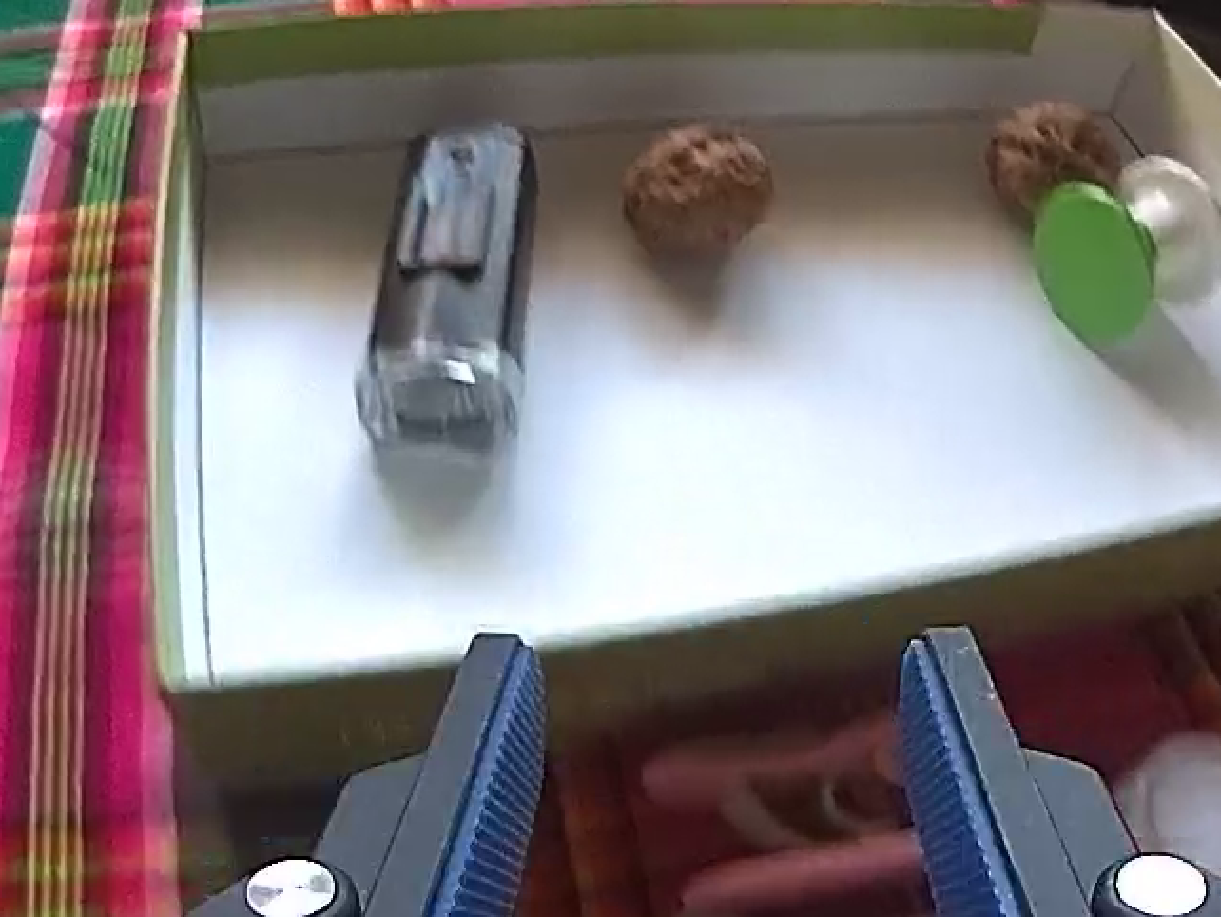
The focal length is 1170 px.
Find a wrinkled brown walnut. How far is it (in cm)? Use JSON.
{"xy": [700, 183], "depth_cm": 22.7}
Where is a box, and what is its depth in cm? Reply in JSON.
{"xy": [828, 449], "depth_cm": 21.5}
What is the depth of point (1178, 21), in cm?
33.2
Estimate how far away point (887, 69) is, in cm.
27.7
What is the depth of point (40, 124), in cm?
24.2
